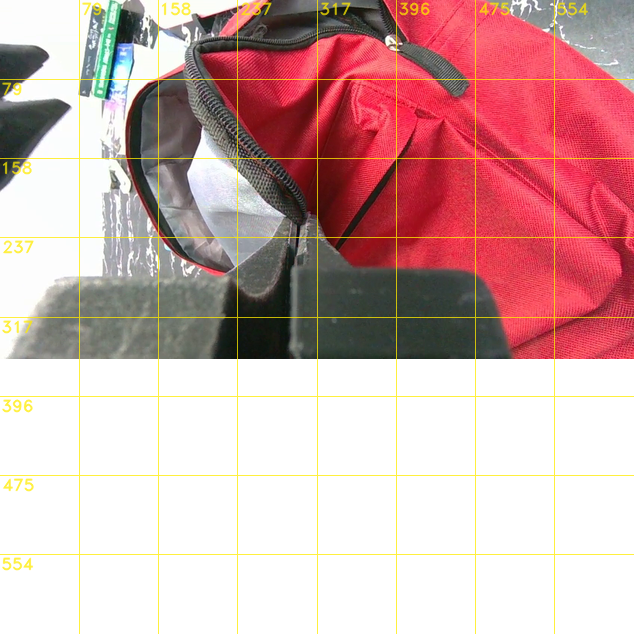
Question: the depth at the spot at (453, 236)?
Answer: 215 millimeters

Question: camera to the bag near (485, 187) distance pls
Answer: 198 millimeters

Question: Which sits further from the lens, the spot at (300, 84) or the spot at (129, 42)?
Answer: the spot at (129, 42)

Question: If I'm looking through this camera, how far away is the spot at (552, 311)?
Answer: 185 millimeters

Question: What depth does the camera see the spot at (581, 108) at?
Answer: 180 millimeters

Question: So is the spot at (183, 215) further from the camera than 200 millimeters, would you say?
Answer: yep

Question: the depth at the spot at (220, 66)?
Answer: 155 millimeters

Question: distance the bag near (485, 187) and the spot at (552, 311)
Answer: 79 millimeters

